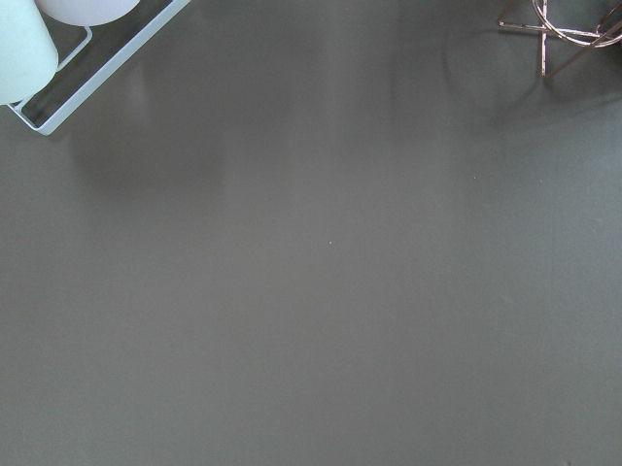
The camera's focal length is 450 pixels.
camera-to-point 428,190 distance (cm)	36.9
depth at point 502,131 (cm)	37.5
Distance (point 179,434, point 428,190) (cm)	27.5
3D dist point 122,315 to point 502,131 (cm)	34.1
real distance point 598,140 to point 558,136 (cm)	3.4
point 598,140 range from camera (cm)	37.7
